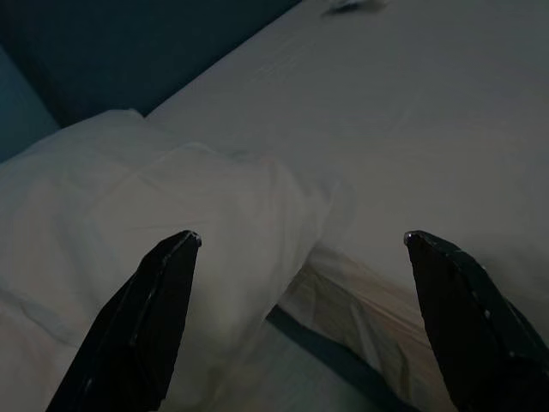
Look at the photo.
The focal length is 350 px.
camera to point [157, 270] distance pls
8 cm.
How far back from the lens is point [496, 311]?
7 cm.
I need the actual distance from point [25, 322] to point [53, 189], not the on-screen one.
14 cm.
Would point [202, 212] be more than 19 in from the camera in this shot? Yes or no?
No.
